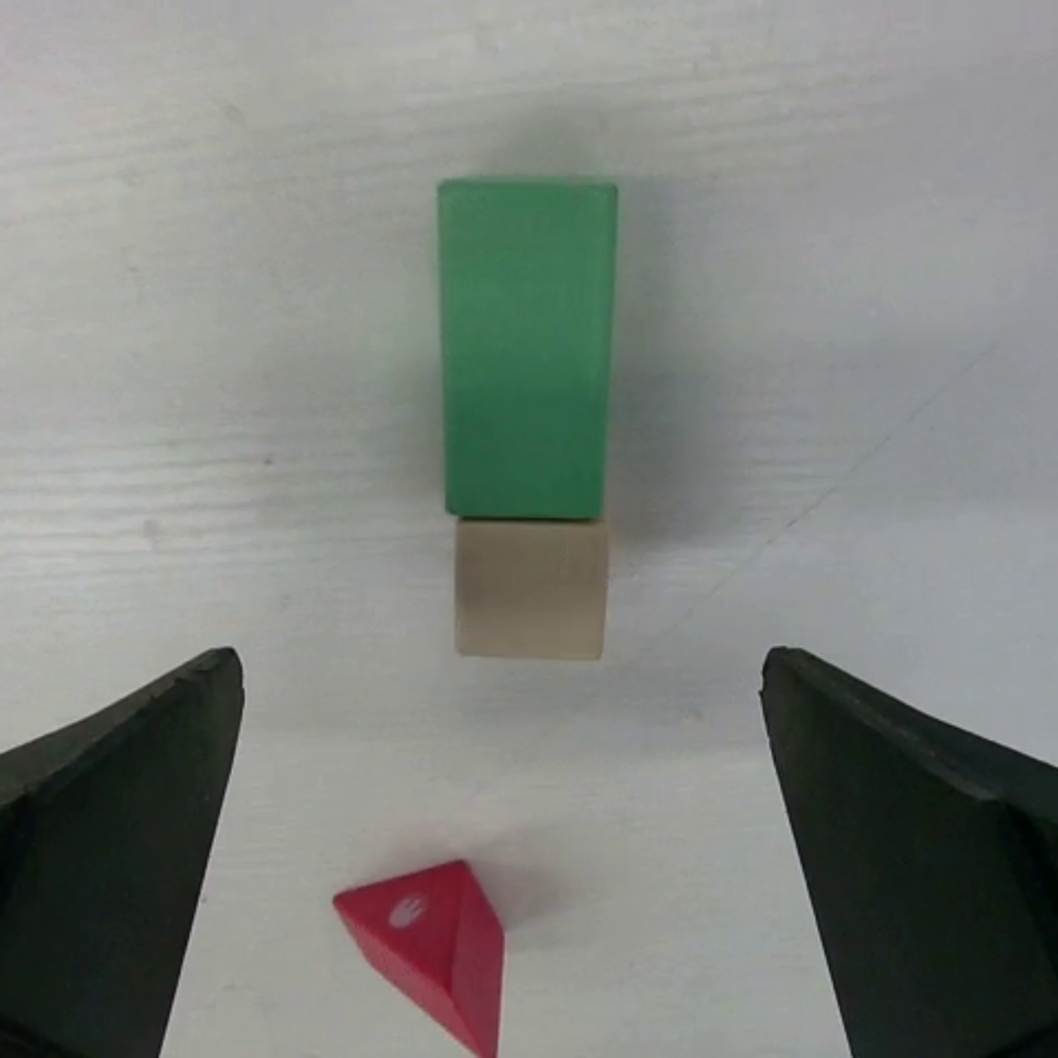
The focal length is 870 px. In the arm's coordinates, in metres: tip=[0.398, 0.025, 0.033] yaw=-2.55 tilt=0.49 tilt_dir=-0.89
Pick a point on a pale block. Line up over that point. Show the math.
Pale block: at (530, 578)
Where the gripper would land: (513, 595)
Error right in the picture: about 0.004 m
Error up in the picture: about 0.004 m
Picture right, in the arm's axes = (cos(yaw), sin(yaw)) = (cos(-2.55), sin(-2.55)) = (-0.830, -0.558)
Picture up, in the arm's axes = (-sin(yaw), cos(yaw)) = (0.558, -0.830)
Move = error right * picture right + error up * picture up = 0.004 * (-0.830, -0.558) + 0.004 * (0.558, -0.830) = (-0.001, -0.006) m
Target = tip + move = (0.398, 0.025) + (-0.001, -0.006) = (0.397, 0.019) m
Length of the move = sqrt((-0.001)^2 + (-0.006)^2) = 0.006 m
Lined up to begin with (within 0.02 m)? 0.006 < 0.02, so yes
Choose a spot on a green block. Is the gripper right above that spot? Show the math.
Green block: at (525, 243)
Where the gripper would land: (513, 595)
Error right in the picture: about 0.002 m
Error up in the picture: about 0.065 m
Picture right, in the arm's axes = (cos(yaw), sin(yaw)) = (cos(-2.55), sin(-2.55)) = (-0.830, -0.558)
Picture up, in the arm's axes = (-sin(yaw), cos(yaw)) = (0.558, -0.830)
Move = error right * picture right + error up * picture up = 0.002 * (-0.830, -0.558) + 0.065 * (0.558, -0.830) = (0.035, -0.055) m
Target = tip + move = (0.398, 0.025) + (0.035, -0.055) = (0.433, -0.030) m
Length of the move = sqrt(0.035^2 + (-0.055)^2) = 0.065 m
Lined up (within 0.02 m)? 0.065 >= 0.02, so no
